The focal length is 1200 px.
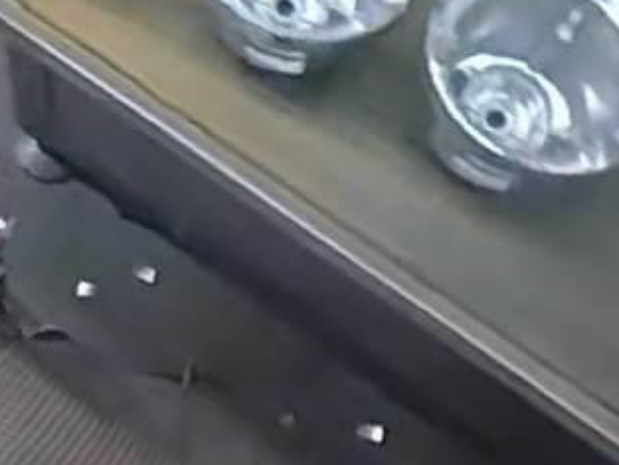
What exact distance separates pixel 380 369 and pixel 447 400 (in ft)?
0.237

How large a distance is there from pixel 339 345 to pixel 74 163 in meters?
0.346

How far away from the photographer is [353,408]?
1.265 metres

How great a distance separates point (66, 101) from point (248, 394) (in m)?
0.366

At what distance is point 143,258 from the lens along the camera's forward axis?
4.180 ft

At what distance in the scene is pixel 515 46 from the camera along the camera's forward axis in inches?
20.82

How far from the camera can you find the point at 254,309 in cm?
127.0

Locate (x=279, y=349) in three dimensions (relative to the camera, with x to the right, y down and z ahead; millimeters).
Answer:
(-33, 121, 1267)

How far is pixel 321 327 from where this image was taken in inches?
49.75

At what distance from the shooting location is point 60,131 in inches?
50.53

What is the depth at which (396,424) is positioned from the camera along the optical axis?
1261 millimetres

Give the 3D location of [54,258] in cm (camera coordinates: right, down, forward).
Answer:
(-28.0, 2.9, 129.6)

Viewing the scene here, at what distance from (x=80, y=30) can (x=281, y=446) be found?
80.7cm

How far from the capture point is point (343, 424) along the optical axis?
1265 millimetres

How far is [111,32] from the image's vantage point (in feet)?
1.734

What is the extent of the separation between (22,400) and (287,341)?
1.712ft

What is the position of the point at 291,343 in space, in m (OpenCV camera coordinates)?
(-0.021, 0.114, 1.266)
